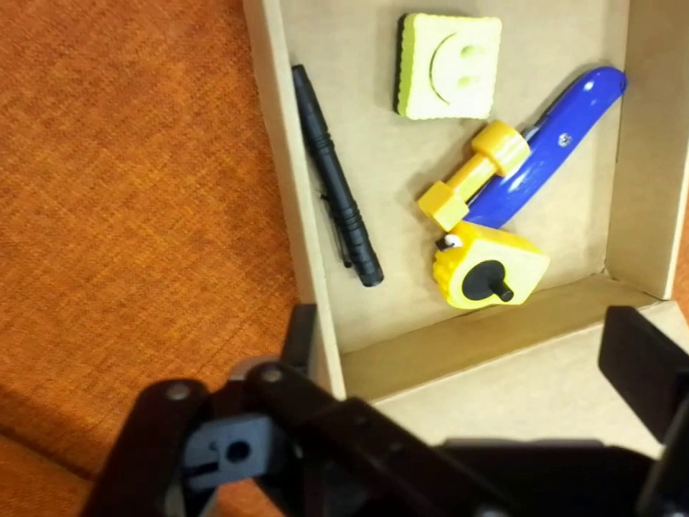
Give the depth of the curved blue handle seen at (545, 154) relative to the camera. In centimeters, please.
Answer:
~31.7 centimeters
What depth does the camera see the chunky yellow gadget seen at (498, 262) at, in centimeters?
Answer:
~31.1 centimeters
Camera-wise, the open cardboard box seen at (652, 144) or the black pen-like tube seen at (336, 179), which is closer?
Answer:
The black pen-like tube
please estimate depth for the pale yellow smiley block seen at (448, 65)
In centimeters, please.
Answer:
~27.2 centimeters
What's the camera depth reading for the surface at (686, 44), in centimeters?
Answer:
~29.5 centimeters
